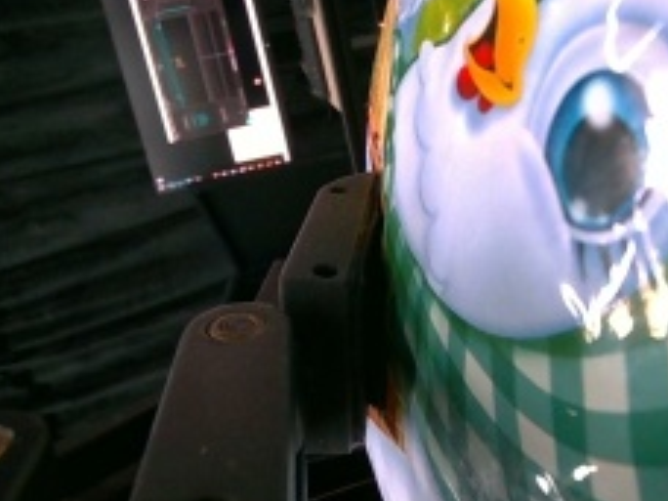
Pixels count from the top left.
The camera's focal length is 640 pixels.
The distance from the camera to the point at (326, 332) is 10 centimetres.
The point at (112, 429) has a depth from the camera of 8 centimetres.
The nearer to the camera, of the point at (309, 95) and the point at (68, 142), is the point at (309, 95).
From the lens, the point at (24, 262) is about 215 centimetres away.
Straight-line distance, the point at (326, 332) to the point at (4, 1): 217 centimetres.
